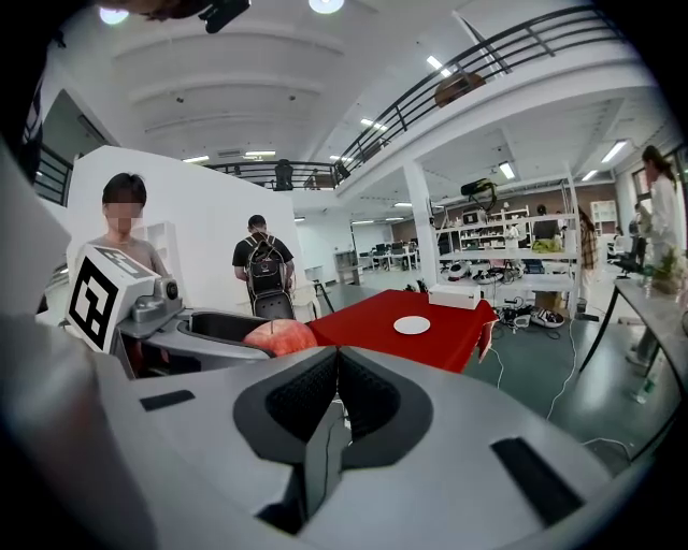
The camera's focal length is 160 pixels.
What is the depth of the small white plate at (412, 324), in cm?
67.5
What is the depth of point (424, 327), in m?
0.613
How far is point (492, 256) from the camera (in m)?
1.684
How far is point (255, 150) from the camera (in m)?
4.954
